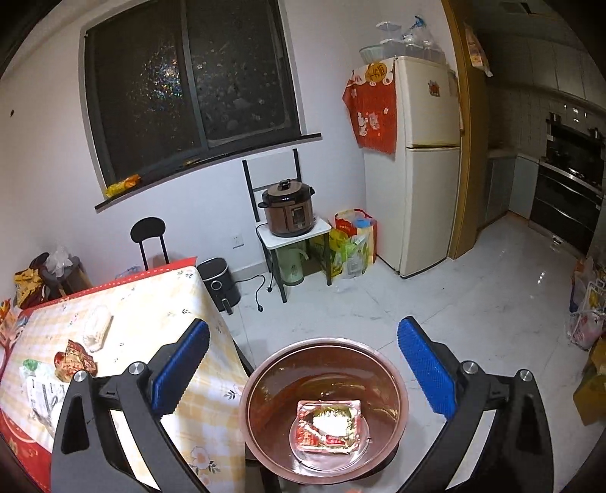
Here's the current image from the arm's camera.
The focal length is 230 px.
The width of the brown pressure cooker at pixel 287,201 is 11.4 inches.
